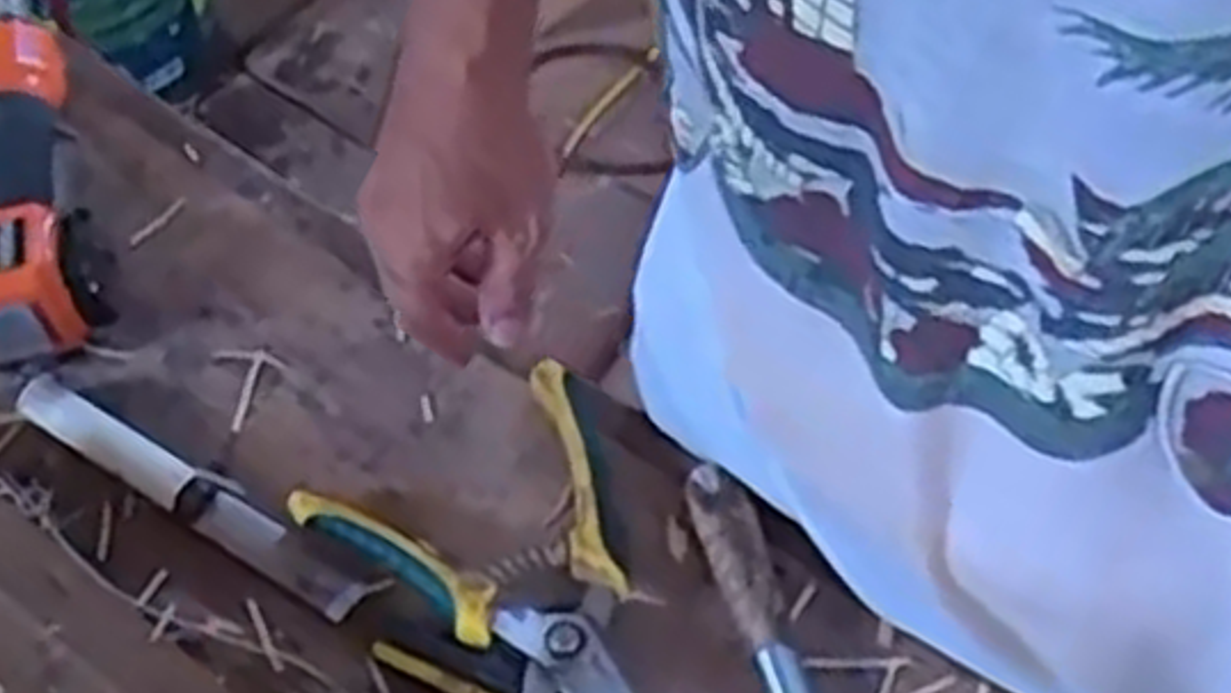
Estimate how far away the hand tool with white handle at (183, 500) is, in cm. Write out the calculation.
Opposite edges: (21, 394), (360, 604)
Actual size ≈ 17.8 cm
Apparent size = √((360 - 21)² + (604 - 394)²) = 399 px
Focal length ≈ 1550 px
Depth = focal length · actual size / apparent size = 1550 · 17.8 / 399 = 69.1 cm
